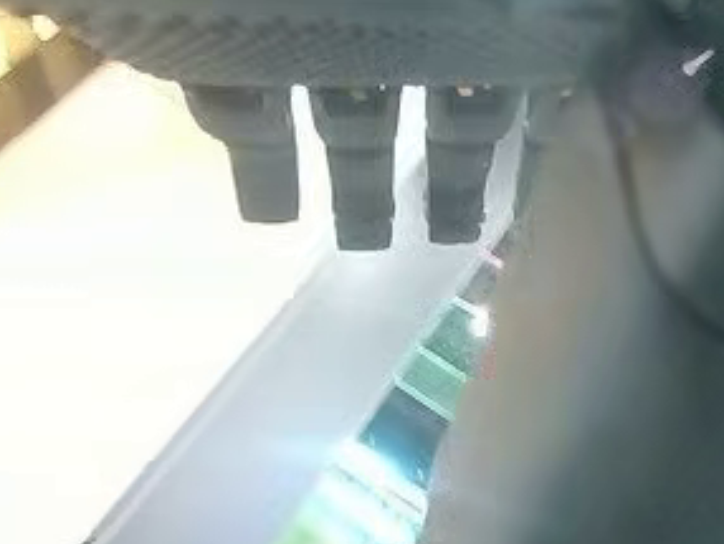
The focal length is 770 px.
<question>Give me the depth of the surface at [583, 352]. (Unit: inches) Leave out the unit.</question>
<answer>2.5</answer>
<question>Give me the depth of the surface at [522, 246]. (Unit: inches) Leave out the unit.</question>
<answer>2.8</answer>
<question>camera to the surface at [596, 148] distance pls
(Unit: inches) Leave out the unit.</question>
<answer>2.4</answer>
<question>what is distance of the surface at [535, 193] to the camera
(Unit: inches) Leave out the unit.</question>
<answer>2.8</answer>
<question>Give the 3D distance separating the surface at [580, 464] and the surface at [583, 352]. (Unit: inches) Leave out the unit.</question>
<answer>0.4</answer>
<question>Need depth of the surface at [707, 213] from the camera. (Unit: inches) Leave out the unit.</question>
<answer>2.1</answer>
